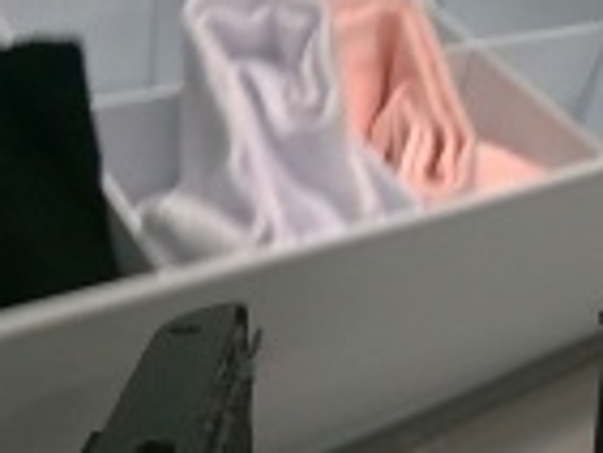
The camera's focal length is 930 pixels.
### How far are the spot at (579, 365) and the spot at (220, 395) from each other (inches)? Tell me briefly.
~7 in

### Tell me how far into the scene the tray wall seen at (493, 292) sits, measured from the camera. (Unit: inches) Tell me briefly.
Maybe 8 in.

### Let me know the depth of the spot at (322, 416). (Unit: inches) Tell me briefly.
8 in or so.

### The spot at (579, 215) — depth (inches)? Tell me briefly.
Approximately 8 in.

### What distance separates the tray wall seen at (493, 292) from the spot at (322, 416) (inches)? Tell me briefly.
Estimated: 2 in.

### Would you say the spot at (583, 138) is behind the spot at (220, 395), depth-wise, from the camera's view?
Yes.

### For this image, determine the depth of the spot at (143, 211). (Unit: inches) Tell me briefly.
Roughly 7 in.

